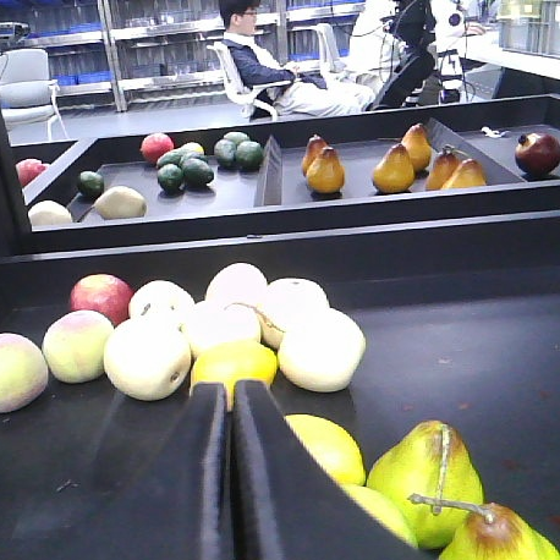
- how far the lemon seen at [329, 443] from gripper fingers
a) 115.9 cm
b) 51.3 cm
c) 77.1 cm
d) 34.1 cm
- d
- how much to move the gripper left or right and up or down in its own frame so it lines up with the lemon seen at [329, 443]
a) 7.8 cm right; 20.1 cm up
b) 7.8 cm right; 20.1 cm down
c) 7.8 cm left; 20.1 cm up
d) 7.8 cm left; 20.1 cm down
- b
